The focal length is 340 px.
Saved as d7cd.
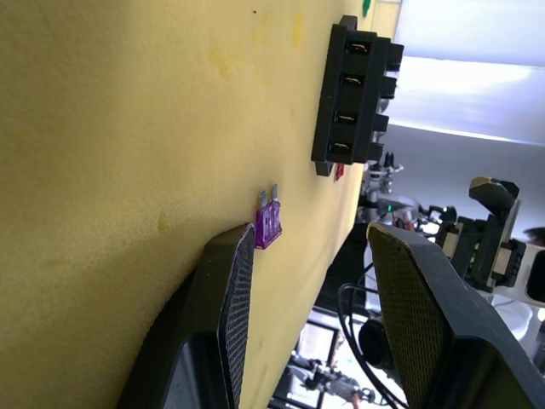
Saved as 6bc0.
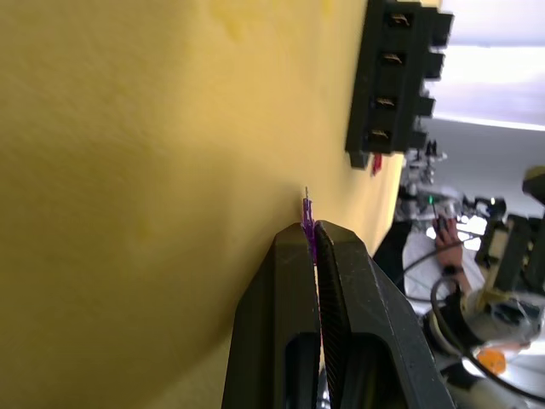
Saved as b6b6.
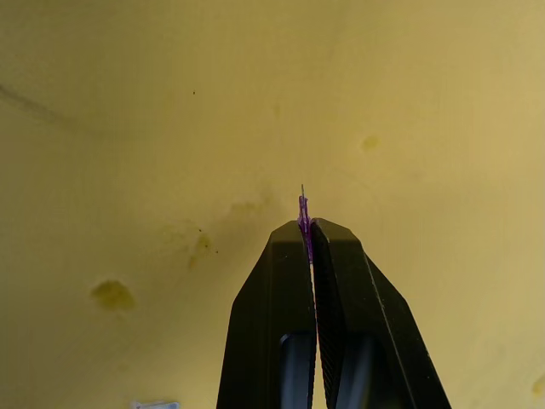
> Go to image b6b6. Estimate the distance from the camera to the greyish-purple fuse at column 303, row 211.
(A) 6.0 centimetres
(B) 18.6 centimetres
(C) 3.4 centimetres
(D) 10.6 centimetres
(D)
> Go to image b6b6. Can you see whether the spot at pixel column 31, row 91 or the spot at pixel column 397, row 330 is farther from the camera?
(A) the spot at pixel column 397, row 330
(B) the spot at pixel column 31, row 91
(B)
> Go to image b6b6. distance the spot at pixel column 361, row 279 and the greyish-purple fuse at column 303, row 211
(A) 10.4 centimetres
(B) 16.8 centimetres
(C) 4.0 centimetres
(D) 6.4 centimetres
(C)
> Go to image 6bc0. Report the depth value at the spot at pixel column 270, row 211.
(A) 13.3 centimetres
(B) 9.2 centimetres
(B)
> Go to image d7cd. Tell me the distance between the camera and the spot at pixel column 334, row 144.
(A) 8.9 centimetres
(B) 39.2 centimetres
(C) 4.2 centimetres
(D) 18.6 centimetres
(D)
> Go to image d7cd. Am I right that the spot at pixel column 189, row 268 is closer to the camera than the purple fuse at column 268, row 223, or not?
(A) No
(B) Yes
(B)
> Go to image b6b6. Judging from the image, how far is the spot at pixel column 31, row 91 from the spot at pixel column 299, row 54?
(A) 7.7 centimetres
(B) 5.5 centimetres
(A)
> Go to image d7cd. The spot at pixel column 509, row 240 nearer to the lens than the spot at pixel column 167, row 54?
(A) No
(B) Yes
(A)
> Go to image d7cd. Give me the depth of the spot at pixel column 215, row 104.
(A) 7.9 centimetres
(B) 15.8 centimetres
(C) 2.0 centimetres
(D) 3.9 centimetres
(A)
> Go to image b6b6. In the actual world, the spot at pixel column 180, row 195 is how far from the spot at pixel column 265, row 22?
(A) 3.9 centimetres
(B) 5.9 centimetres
(B)
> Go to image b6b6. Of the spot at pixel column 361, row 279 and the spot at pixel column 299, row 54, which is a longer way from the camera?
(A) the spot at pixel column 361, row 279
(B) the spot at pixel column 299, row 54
(B)
